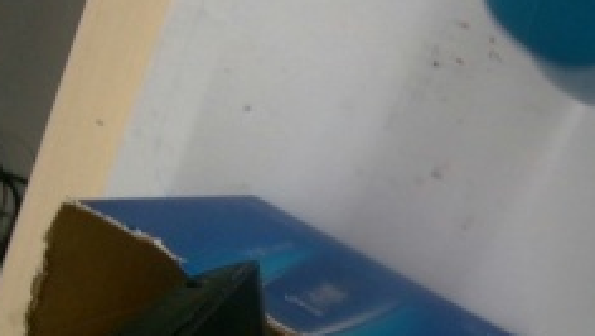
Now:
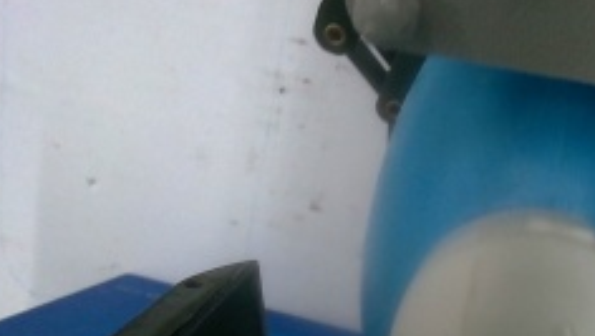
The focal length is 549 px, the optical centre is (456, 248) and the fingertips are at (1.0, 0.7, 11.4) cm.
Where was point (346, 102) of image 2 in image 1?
[490, 85]
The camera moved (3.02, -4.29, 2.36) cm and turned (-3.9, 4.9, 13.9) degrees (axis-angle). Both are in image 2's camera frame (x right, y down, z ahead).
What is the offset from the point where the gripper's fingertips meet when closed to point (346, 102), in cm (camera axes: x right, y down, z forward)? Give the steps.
Same point in image 1: (490, 85)
Lens distortion: small
With the camera's turn undone = (490, 85) rotated by (3.9, -4.9, -13.9) degrees = (398, 46)
Parallax in y = 46 − 102 = -56 px
Pixels from centre = 46 − 248 = -202 px
Depth = (focal length × move down − pixels from centre × move ahead) ÷ parallax = (549 × (-4.29) − (-202) × 2.36) ÷ (-56) = (-2355.21 − (-476.72)) ÷ (-56) = -1878.49 ÷ (-56) = 33.5 cm
Right of the camera = (x − centre x) × depth ÷ focal length = (346 − 456) × 33.5 ÷ 549 = -6.7 cm
Down from the camera = (y − centre y) × depth ÷ focal length = (102 − 248) × 33.5 ÷ 549 = -8.9 cm
From the fingertips = (right, down, depth) − fingertips = (-6.7, -8.9, 33.5) − (1.0, 0.7, 11.4) = (-7.7, -9.6, 22.1) cm
If I closed now, would that point be between the fingertips? no
